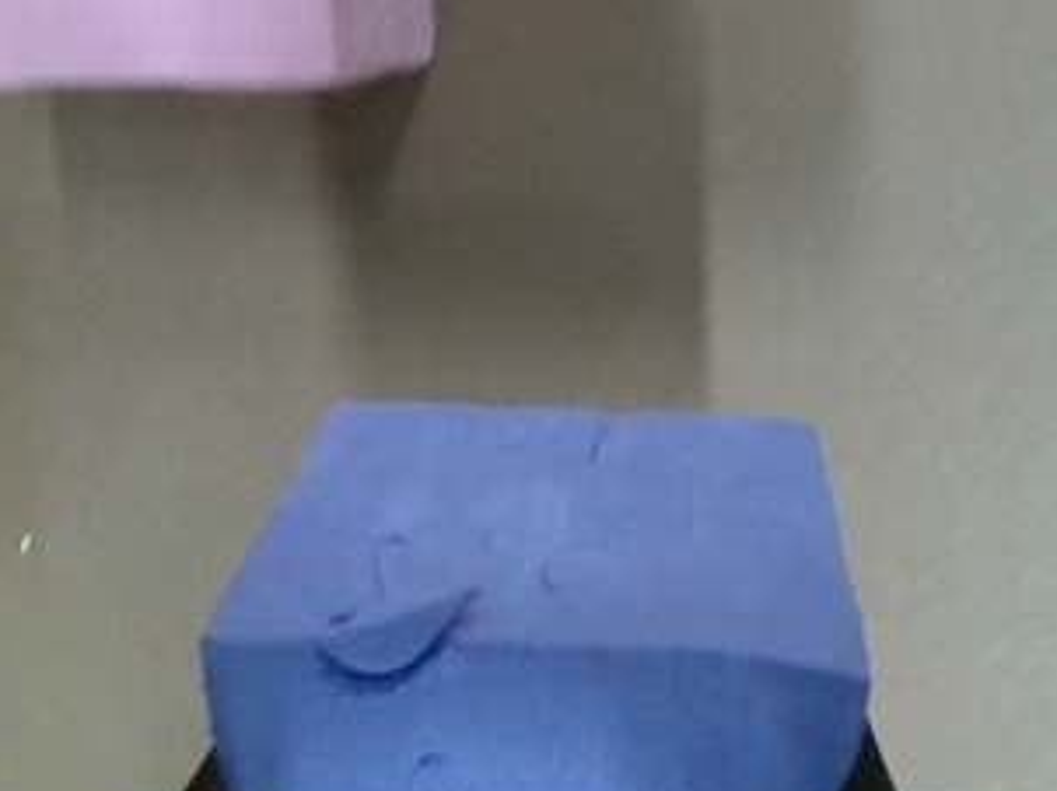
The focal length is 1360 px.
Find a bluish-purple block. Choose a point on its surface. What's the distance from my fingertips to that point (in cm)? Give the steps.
Where the fingertips would meet: at (555, 719), depth ≈ 16.4 cm
Bluish-purple block: at (540, 673), depth ≈ 12.2 cm
Ahead = object depth − fingertip depth = 12.2 − 16.4 = -4.2 cm
Right of the fingertips ≈ 0.1 cm
Down from the fingertips ≈ -1.9 cm
Distance = √(ahead² + right² + down²) = √((-4.2)² + 0.1² + (-1.9)²) = 4.6 cm
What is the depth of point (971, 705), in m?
0.256
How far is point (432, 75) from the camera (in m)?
0.251
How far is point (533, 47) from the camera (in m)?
0.247
